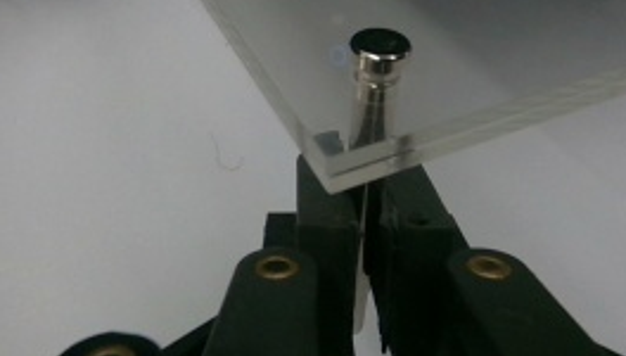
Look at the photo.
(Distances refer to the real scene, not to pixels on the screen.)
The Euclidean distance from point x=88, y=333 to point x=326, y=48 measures 0.11 m.
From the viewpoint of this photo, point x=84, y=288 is 0.14 m away.
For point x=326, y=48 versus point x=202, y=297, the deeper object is point x=326, y=48.
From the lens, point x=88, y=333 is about 0.14 m away.
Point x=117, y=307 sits 0.14 m from the camera.
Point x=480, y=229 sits 0.15 m from the camera.
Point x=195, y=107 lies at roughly 0.18 m from the camera.
